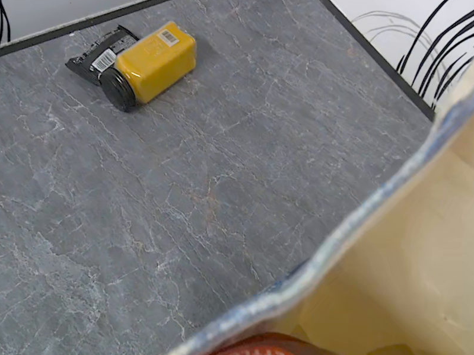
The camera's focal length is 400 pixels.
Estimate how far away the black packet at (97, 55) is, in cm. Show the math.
Actual size ≈ 7.4 cm
Edge pixels: (80, 76), (123, 27)
Size in the image = sqrt((123 - 80)^2 + (76 - 27)^2) = 65 px
Depth = focal length * actual size / size in the image = 400 * 7.4 / 65 = 45.5 cm
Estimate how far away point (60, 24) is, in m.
0.536
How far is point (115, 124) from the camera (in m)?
0.429
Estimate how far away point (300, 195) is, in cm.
41.7
